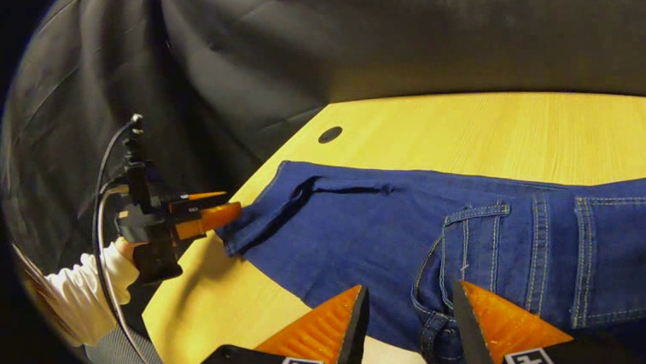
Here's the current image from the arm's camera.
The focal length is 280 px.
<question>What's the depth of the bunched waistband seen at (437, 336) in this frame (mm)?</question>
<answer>147 mm</answer>
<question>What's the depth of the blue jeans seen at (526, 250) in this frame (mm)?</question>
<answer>148 mm</answer>
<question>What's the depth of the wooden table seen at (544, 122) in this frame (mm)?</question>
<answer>263 mm</answer>
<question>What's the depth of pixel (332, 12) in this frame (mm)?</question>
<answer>410 mm</answer>
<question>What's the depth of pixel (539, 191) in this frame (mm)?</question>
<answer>193 mm</answer>
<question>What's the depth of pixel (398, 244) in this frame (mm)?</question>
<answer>246 mm</answer>
